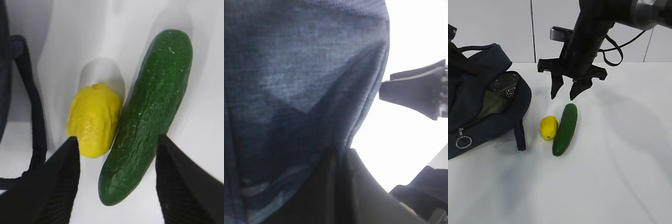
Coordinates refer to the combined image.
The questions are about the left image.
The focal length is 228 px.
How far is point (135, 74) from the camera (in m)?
0.234
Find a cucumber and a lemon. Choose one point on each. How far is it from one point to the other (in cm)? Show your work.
Cucumber: at (154, 107), depth ≈ 19.6 cm
Lemon: at (93, 119), depth ≈ 20.7 cm
Difference in the image plane ≈ 5.4 cm
Depth difference = 20.7 - 19.6 = 1.1 cm
Straight-line distance = sqrt(difference in the image plane^2 + depth difference^2) = sqrt(5.4^2 + 1.1^2) = 5.5 cm
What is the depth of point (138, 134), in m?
0.201
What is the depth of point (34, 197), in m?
0.068
